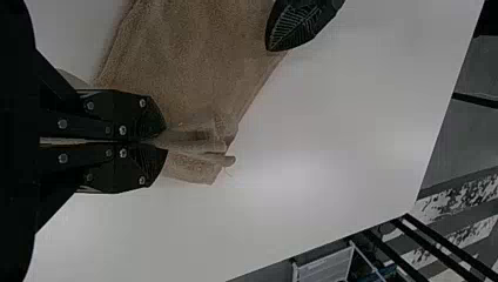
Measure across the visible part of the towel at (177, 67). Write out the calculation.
Physical size: about 17.0 cm
Endpoints: (114, 36), (250, 103)
Size in pixels = sqrt((250 - 114)^2 + (103 - 36)^2) = 152 px
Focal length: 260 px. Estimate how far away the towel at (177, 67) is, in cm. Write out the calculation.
Depth = focal length * physical size / size in pixels = 260 * 17.0 / 152 = 29.1 cm
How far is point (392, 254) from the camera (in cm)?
192.6
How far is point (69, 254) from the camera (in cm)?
33.2
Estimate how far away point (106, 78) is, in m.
0.264
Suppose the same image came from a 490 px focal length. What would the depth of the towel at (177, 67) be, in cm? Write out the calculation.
Depth = focal length * physical size / size in pixels = 490 * 17.0 / 152 = 54.8 cm
